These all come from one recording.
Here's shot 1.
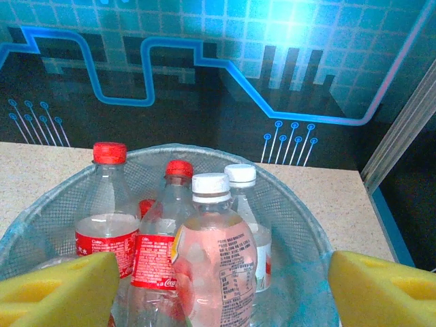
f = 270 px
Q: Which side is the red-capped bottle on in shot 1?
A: left
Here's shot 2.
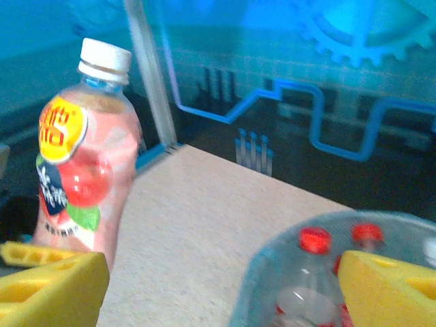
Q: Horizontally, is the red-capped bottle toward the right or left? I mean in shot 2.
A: right
